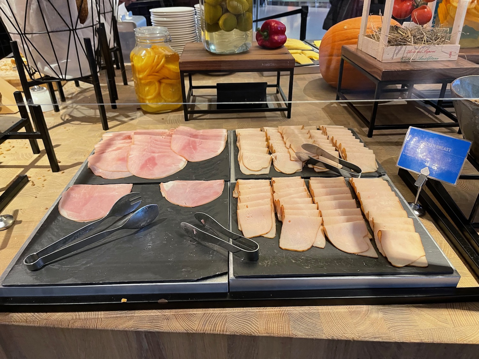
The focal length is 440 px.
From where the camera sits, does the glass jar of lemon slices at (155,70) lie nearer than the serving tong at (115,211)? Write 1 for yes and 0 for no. 0
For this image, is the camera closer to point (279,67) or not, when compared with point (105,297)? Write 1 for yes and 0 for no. 0
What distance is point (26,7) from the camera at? approx. 96.9 cm
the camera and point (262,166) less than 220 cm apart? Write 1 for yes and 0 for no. 1
